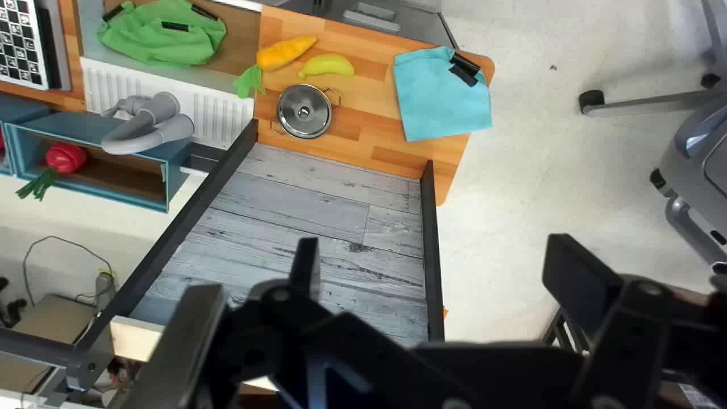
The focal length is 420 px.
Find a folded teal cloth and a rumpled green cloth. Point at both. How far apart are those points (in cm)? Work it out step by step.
Folded teal cloth: at (439, 100), depth ≈ 70.8 cm
Rumpled green cloth: at (164, 36), depth ≈ 77.6 cm
Gap across the image ≈ 51.7 cm
Depth gap = 77.6 − 70.8 = 6.8 cm
Total distance = √(gap across the image² + depth gap²) = √(51.7² + 6.8²) = 52.1 cm
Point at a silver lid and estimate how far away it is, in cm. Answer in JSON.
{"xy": [304, 111], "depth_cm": 75.0}
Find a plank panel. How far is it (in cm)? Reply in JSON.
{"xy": [330, 222], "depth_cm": 63.2}
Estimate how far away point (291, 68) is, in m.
0.727
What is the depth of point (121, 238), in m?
1.733
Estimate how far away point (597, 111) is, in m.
1.167
